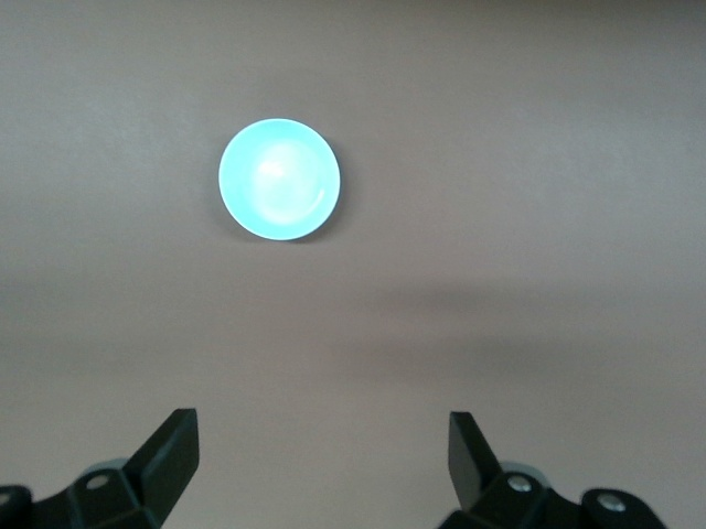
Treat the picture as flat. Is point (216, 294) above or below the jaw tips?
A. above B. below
A. above

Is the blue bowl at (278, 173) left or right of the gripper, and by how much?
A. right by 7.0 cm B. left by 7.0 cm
B. left by 7.0 cm

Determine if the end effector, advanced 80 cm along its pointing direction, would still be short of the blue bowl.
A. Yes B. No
B. No

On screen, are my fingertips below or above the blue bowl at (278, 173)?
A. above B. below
B. below

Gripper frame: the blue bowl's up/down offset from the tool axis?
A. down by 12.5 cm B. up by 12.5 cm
B. up by 12.5 cm

